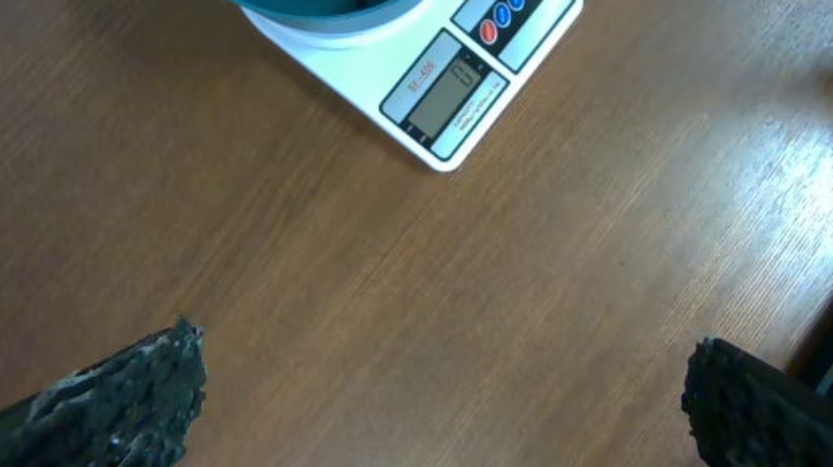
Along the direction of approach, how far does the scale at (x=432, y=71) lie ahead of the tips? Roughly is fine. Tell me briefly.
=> About 10 inches along the axis.
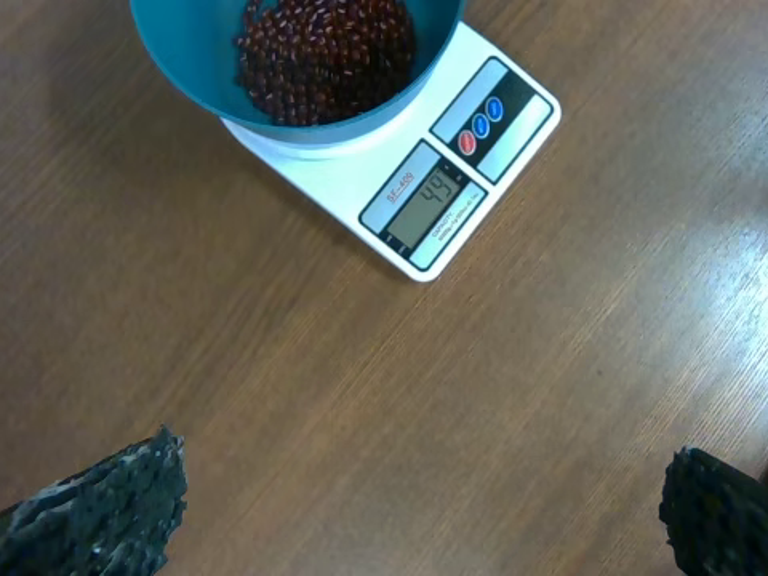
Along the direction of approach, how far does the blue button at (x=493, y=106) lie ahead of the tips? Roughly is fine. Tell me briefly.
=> About 11 inches along the axis.
